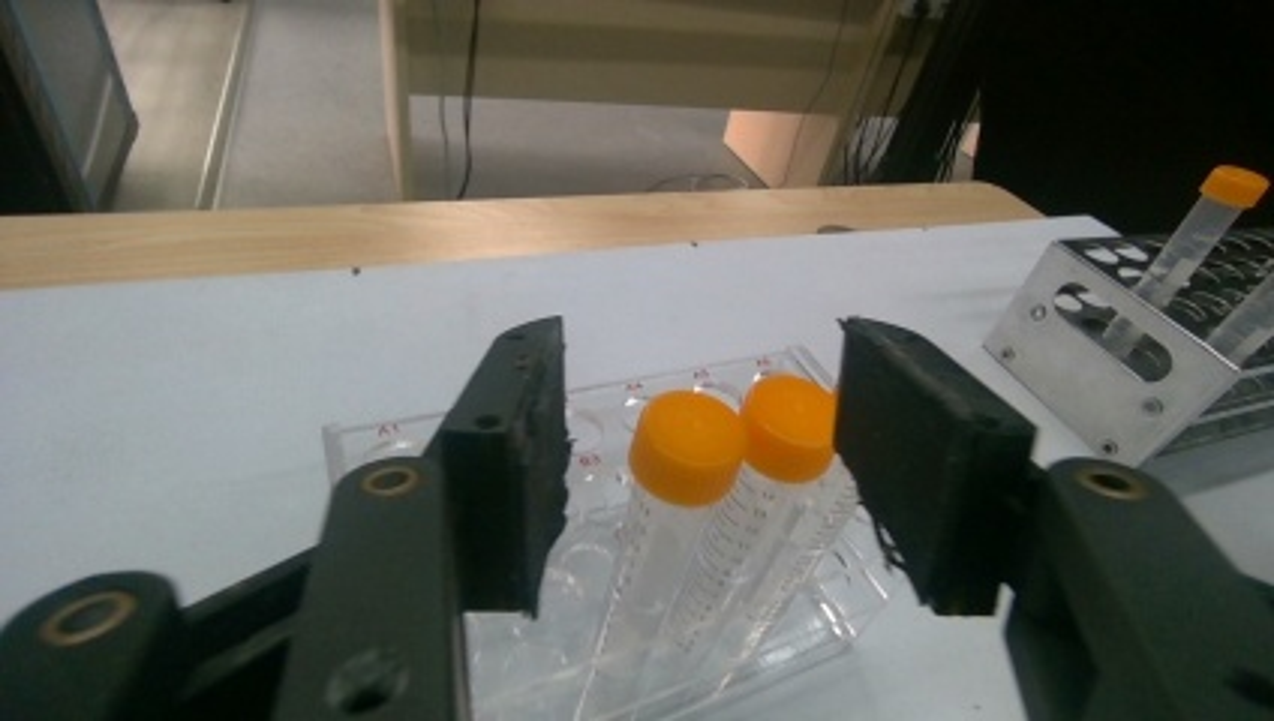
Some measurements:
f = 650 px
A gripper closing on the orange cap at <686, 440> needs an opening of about 0.8 inches.
